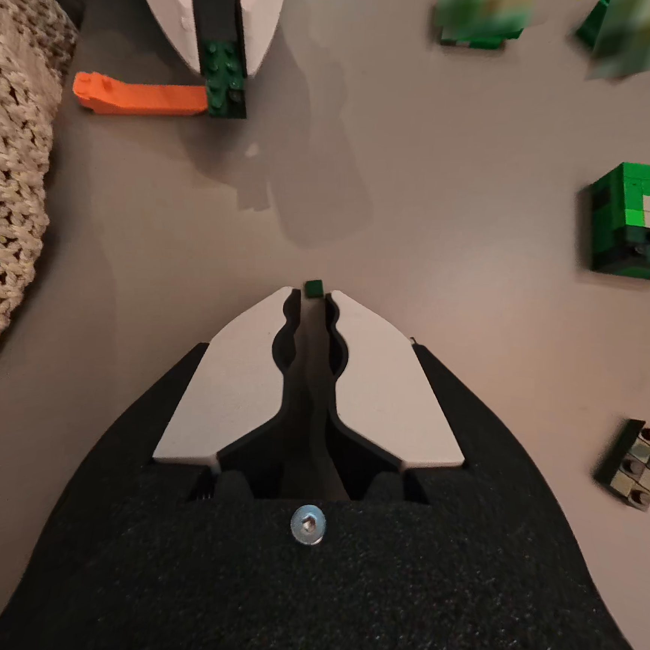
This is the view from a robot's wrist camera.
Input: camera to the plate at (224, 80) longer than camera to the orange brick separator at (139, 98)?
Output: No
